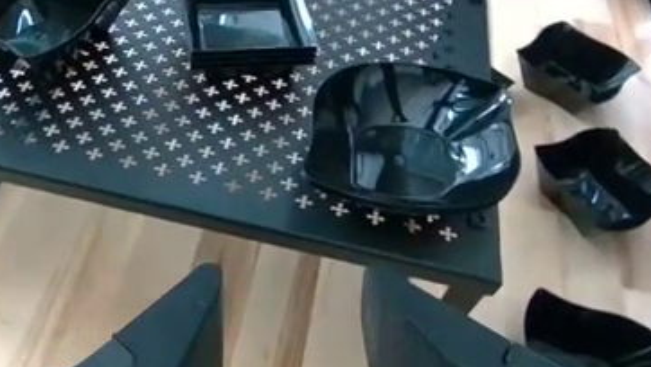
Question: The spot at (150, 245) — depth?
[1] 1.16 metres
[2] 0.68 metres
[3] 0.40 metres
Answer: [3]

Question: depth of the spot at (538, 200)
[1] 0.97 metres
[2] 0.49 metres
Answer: [2]

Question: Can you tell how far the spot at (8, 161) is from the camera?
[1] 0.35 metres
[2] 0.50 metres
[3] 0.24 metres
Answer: [3]

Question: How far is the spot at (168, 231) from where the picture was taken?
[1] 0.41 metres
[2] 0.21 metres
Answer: [1]

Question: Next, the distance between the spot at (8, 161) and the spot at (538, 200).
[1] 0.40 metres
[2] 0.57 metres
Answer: [1]

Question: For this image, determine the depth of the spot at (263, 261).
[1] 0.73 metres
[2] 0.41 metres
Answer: [2]

